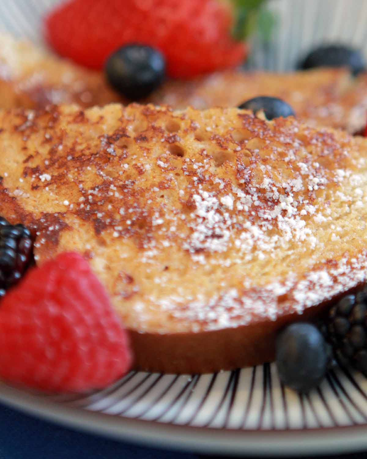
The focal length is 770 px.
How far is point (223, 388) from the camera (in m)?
0.171
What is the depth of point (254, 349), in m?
0.175
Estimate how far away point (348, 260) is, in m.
0.180
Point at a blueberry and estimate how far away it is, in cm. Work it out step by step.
Position in the image: (301, 356)
Endpoints: (299, 322), (303, 391)
Span in the image = sqrt((303 - 299)**2 + (391 - 322)**2) = 69 px
True span ~ 1.5 cm
Distance from the camera = focal length * true span / span in the image = 770 * 1.5 / 69 = 16.7 cm
